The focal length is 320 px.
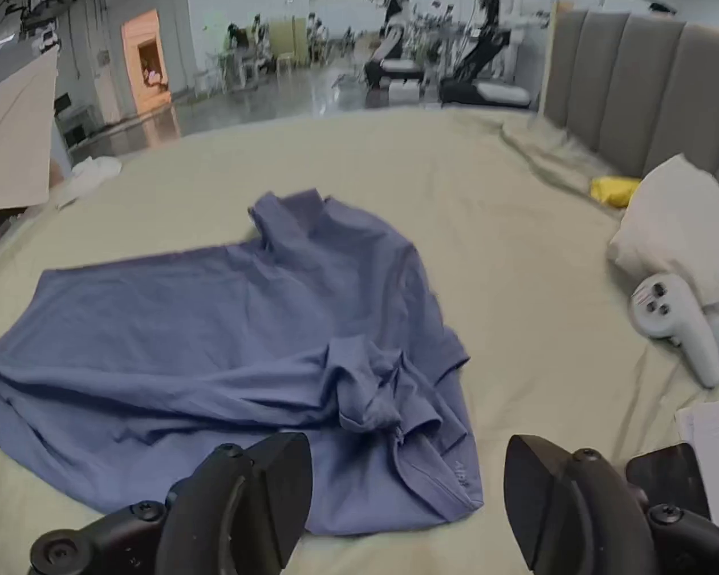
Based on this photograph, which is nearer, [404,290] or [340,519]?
[340,519]

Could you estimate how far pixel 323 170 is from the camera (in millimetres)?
525

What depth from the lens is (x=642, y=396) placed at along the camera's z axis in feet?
0.61

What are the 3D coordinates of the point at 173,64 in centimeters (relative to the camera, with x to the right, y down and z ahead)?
(-386.8, -433.7, 481.2)

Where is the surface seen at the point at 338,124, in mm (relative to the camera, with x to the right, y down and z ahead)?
(-61, -398, 736)

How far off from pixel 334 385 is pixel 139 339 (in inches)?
9.29

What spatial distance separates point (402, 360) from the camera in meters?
0.23

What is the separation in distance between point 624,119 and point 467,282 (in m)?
0.52

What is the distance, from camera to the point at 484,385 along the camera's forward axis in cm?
22.2

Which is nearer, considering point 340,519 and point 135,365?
point 340,519

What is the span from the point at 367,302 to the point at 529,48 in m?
3.95

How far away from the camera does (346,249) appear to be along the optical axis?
33.6 centimetres

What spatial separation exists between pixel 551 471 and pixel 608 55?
769mm

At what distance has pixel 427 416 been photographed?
0.19 metres

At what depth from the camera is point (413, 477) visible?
178 mm

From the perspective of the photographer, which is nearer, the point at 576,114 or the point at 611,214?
the point at 611,214

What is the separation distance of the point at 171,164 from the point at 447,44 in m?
3.94

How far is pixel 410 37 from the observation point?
3075mm

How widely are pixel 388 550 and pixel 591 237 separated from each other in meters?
0.41

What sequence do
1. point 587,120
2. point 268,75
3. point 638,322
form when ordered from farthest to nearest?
point 268,75 > point 587,120 > point 638,322

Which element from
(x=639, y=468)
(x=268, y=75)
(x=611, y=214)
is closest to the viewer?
(x=639, y=468)

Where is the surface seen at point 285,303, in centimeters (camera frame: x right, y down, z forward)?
(-7.1, 1.5, 30.7)

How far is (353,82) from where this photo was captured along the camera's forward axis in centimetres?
386.5
